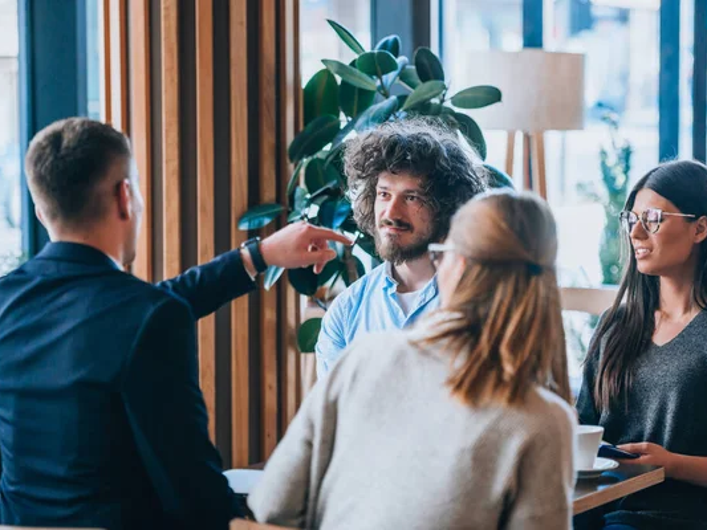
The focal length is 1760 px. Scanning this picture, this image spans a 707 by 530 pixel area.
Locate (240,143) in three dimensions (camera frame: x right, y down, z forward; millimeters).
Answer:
(-378, -407, 5896)

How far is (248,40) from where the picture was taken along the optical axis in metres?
5.97

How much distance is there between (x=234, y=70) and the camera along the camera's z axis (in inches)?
229

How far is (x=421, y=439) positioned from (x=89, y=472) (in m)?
0.55

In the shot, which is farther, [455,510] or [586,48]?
[586,48]

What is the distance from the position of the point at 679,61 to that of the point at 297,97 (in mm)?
2138

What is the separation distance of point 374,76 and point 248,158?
21.5 inches

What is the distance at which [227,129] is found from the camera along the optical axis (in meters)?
5.89

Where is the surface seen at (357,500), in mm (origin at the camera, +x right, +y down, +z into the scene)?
(6, 346, 2585)

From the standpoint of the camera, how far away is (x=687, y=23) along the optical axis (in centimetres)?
757

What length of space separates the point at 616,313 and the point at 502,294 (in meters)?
1.83

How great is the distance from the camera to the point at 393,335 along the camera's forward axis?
8.68 feet

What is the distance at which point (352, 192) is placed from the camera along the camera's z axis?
16.9 ft

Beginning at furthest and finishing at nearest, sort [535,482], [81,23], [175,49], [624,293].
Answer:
[81,23] → [175,49] → [624,293] → [535,482]

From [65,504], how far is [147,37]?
10.5 ft

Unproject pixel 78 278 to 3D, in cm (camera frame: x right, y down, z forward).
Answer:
(-44, 2, 283)

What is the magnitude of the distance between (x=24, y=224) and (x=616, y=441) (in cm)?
340

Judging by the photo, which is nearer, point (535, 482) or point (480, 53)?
point (535, 482)

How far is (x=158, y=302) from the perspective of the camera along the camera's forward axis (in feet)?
8.85

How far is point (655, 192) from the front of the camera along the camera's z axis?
13.8 ft

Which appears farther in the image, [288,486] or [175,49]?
[175,49]

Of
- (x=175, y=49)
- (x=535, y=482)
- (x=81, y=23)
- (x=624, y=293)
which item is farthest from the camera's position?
(x=81, y=23)

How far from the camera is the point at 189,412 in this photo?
107 inches
